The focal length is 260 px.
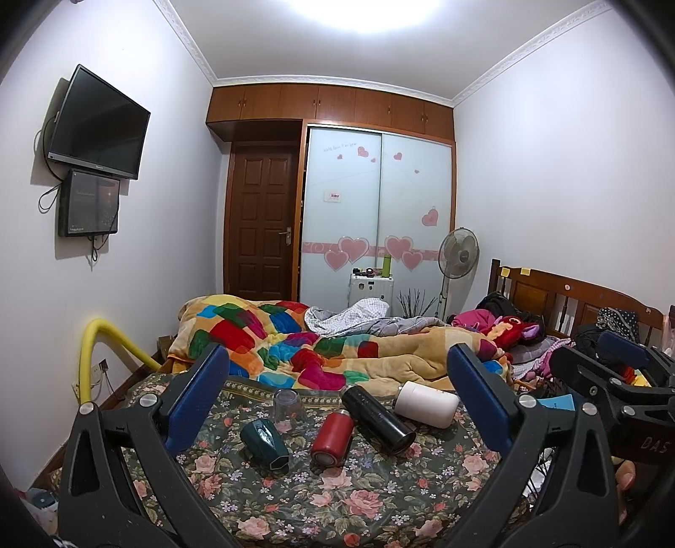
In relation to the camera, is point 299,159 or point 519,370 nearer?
point 519,370

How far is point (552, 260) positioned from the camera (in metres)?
1.143

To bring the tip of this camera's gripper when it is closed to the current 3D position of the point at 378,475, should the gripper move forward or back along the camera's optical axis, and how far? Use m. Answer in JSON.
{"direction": "forward", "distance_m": 0.227}

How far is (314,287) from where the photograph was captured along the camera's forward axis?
2.431 meters

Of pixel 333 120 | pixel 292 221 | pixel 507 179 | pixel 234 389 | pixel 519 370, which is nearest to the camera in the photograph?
pixel 234 389

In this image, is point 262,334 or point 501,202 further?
point 501,202

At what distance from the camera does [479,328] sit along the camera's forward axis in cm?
136.1

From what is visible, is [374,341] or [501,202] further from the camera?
[501,202]

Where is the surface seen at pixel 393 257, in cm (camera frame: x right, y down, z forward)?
(52.4, -13.9, 243.8)

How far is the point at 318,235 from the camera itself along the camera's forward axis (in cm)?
237.0

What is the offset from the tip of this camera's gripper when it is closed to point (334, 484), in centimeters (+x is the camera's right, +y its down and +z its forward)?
(-0.7, 33.1, 20.5)

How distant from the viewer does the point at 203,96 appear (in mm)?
1816

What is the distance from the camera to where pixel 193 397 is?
0.079m

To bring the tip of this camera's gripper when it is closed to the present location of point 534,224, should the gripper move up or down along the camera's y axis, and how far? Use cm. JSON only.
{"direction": "up", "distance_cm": 34.1}

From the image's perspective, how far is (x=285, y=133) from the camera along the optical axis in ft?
8.175

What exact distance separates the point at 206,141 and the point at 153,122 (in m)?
1.030

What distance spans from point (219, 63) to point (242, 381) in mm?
2567

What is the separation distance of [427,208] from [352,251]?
869mm

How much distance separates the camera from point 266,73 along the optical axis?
6.377 ft

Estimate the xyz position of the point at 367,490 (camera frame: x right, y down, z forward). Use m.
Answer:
(0.050, 0.372, 0.324)

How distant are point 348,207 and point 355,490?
2247mm

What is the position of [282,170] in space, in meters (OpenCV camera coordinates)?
(-0.640, -1.167, 2.797)

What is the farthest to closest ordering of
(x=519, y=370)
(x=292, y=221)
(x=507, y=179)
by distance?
(x=292, y=221), (x=507, y=179), (x=519, y=370)

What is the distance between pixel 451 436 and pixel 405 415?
120mm

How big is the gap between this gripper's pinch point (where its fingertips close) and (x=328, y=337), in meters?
1.029

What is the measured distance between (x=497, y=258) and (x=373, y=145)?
4.998ft

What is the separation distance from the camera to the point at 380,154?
2292 mm
